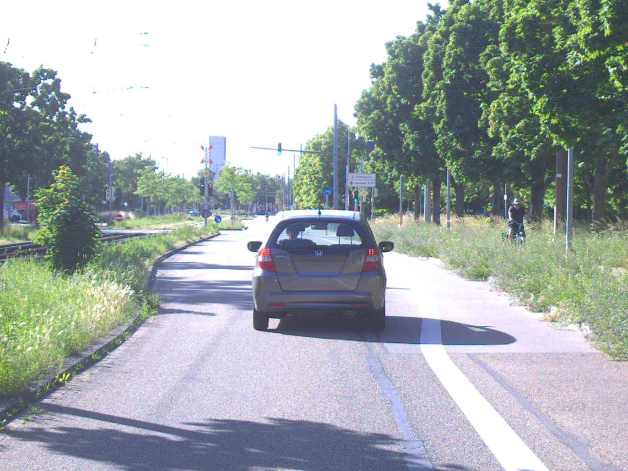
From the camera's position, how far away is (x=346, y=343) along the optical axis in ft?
57.6

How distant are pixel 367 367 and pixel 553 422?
3.90m

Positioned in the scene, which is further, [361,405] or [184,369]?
[184,369]

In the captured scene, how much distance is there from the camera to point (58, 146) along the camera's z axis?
79.2 m

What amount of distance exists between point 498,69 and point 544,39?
72.1 ft

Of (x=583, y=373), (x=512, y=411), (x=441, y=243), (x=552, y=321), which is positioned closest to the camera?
(x=512, y=411)

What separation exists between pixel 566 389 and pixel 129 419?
401 cm

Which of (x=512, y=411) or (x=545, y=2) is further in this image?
(x=545, y=2)

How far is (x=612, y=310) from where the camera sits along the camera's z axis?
18332mm

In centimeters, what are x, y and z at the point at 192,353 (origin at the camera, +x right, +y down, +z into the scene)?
(-126, 121, 1629)

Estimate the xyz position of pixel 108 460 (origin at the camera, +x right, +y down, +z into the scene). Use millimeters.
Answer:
(-1216, 1320, 9312)

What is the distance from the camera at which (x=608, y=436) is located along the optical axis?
10.5 metres

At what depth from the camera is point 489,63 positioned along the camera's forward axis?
58.7m

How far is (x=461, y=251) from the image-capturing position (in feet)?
133

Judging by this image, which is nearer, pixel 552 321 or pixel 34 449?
pixel 34 449

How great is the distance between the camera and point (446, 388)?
13.2 m

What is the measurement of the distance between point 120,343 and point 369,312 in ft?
10.9

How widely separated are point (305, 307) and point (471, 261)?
1911 centimetres

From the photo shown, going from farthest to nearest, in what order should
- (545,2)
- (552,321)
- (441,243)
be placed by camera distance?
(441,243)
(545,2)
(552,321)

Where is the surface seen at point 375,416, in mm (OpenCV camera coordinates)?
(446, 1306, 11404)

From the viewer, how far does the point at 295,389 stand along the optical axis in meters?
13.0

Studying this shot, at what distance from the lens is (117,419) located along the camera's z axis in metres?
11.2

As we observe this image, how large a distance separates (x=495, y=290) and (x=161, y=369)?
14870 mm
